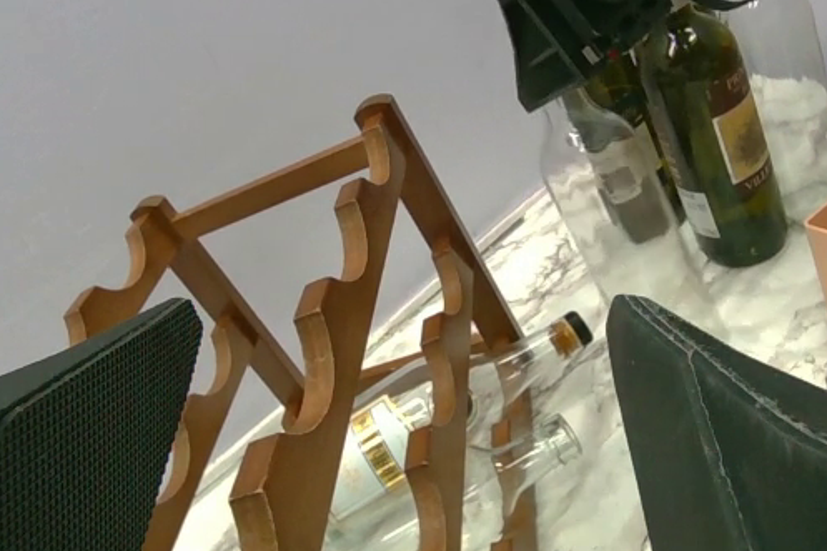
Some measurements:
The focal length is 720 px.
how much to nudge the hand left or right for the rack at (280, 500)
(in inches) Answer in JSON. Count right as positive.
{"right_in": -1.9}

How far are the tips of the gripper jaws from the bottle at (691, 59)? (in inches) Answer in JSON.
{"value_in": 17.0}

